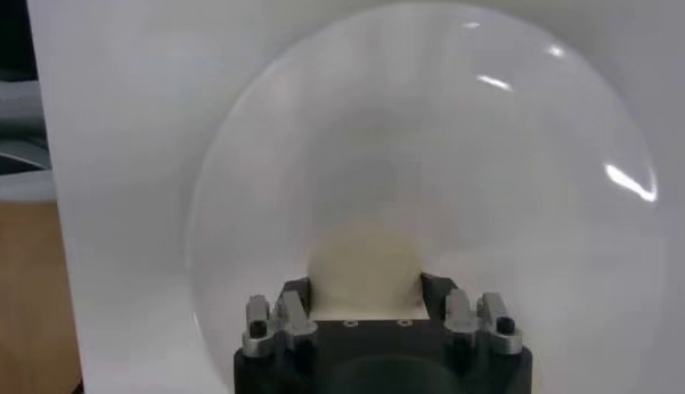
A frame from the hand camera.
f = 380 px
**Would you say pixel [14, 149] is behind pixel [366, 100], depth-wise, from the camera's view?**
Yes

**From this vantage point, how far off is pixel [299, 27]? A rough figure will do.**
0.25 metres

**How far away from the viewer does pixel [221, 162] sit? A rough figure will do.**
0.23 metres

